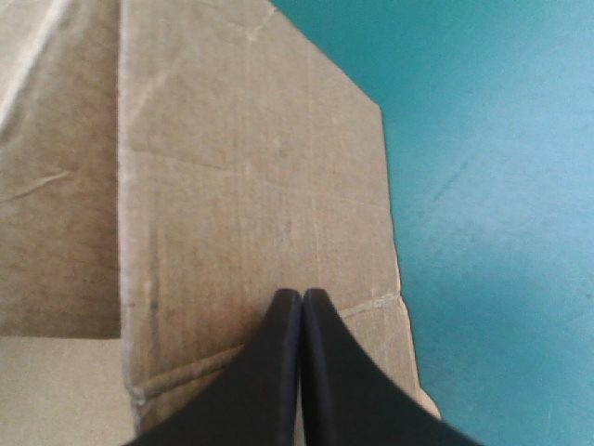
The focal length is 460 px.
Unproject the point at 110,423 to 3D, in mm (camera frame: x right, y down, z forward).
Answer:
(-120, 143, 299)

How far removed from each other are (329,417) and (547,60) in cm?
22.1

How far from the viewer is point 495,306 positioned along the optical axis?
0.221m

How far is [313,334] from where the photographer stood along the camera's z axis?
94 mm

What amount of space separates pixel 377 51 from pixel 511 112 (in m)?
0.080

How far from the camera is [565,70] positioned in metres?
0.221

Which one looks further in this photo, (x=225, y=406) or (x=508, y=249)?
(x=508, y=249)

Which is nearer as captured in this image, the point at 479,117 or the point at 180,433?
the point at 180,433

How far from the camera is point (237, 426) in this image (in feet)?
0.205

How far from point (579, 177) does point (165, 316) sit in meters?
0.199

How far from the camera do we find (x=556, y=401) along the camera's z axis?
0.207 meters

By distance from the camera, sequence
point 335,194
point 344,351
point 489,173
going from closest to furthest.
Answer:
point 344,351 → point 335,194 → point 489,173

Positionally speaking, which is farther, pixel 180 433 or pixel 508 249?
pixel 508 249

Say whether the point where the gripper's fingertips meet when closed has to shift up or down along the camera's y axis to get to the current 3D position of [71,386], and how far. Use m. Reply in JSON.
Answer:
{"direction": "down", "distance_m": 0.094}

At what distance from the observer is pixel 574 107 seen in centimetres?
21.8

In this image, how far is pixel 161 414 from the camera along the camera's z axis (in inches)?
3.67

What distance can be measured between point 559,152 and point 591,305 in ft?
0.232

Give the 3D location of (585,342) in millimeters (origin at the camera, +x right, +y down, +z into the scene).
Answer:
(128, 63, 205)

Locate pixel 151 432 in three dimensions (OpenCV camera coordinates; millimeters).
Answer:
(-19, 30, 61)

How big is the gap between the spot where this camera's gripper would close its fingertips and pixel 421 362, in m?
0.136

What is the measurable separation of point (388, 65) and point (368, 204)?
8.8 centimetres

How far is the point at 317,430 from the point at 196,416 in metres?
0.018

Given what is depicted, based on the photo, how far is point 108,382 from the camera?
303mm

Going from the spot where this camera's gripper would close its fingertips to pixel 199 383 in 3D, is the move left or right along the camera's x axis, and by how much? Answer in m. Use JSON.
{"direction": "left", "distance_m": 0.023}

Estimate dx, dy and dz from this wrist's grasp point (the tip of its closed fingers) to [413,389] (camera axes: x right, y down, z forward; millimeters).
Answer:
(56, 60, 103)

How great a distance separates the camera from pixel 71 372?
31.7cm

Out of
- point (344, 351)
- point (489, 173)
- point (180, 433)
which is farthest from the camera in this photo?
point (489, 173)
